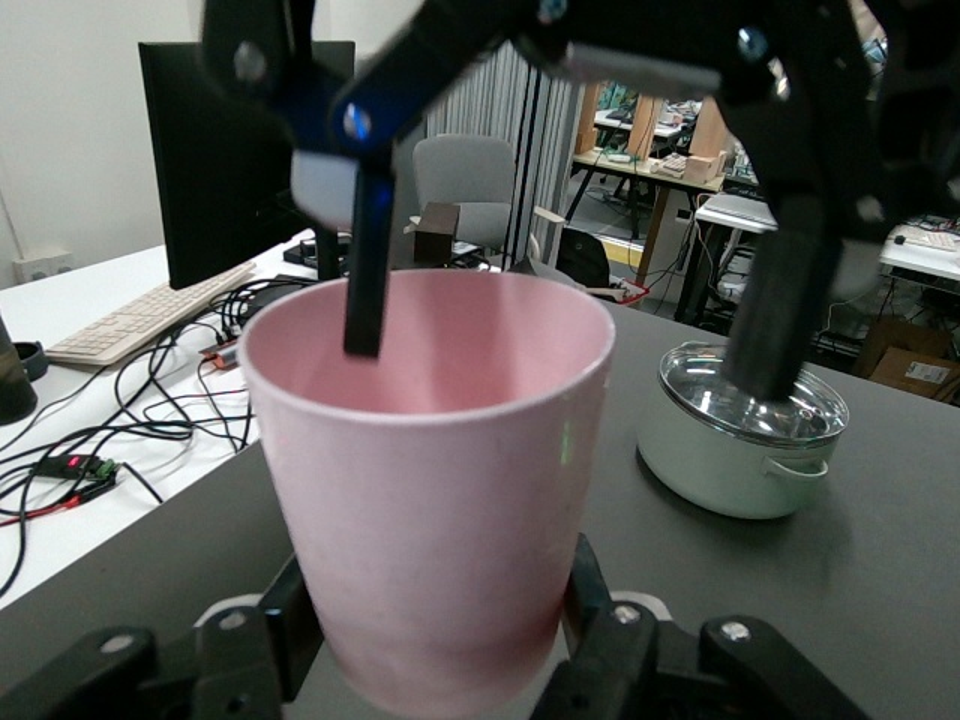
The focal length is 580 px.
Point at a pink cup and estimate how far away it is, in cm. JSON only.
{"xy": [437, 497], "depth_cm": 8.8}
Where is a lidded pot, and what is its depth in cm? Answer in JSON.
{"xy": [743, 435], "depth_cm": 67.2}
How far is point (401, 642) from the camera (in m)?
0.109
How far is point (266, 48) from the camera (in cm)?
10.7
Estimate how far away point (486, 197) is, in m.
2.258
